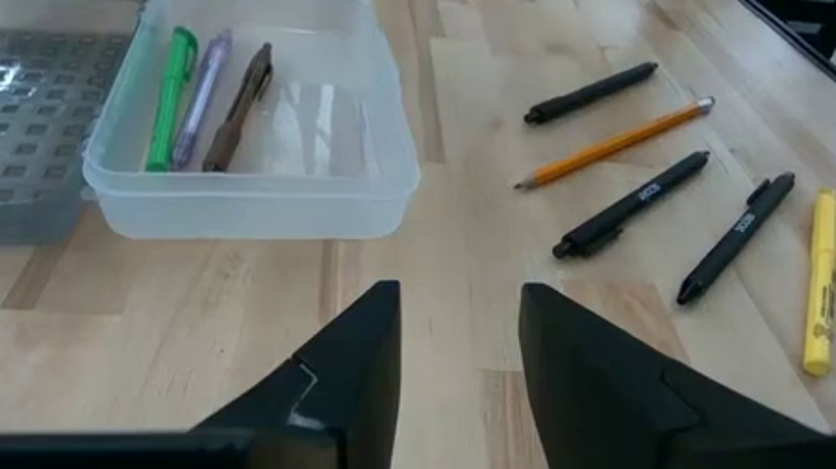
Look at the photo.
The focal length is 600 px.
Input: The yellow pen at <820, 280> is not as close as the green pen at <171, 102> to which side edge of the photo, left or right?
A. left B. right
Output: A. left
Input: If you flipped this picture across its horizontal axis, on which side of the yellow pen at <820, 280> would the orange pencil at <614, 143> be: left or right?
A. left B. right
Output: A. left
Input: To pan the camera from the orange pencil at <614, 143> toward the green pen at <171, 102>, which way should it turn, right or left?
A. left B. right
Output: A. left
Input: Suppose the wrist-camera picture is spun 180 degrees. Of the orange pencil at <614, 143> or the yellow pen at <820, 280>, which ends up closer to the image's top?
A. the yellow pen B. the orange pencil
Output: A. the yellow pen
